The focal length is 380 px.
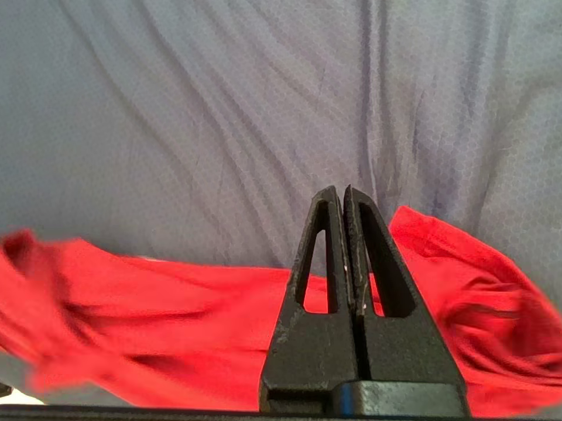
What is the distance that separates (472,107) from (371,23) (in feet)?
0.472

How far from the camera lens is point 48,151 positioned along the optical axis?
1.560ft

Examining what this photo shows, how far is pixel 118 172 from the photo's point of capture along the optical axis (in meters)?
0.442

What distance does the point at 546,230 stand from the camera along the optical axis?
31.3 centimetres

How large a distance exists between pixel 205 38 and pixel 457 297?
0.396m

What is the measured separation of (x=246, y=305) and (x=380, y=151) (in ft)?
0.643

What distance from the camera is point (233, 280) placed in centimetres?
35.7

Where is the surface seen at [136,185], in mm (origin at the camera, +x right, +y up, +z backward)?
(-161, 29, -432)

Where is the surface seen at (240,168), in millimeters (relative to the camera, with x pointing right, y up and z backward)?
(-43, 45, -404)

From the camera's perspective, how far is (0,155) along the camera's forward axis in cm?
49.3

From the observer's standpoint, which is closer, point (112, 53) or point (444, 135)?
point (444, 135)

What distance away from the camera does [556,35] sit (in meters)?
0.362

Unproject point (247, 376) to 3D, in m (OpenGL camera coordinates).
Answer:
(-0.029, -0.144, -0.328)

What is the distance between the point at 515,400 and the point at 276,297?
0.684ft

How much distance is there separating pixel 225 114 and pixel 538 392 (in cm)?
38.6

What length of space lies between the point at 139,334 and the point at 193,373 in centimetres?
6.0

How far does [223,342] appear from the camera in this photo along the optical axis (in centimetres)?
34.2

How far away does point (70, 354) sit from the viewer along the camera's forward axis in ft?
1.200

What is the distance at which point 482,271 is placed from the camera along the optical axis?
30.6 centimetres

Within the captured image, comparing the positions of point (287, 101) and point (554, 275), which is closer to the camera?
point (554, 275)

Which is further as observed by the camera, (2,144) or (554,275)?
(2,144)
